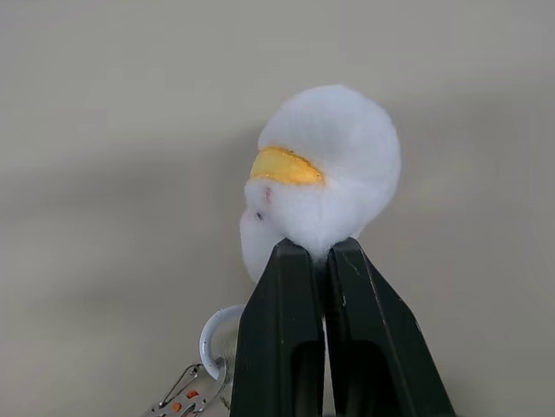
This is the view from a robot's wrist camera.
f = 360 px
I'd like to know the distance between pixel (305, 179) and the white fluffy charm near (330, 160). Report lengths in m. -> About 0.008 m.
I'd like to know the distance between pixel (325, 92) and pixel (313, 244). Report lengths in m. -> About 0.037 m.
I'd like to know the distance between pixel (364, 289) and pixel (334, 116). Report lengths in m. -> About 0.040 m.
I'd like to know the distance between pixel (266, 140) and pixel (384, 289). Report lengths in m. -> About 0.051 m.
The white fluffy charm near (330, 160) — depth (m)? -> About 0.086 m.
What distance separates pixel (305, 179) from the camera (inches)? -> About 3.4 in.
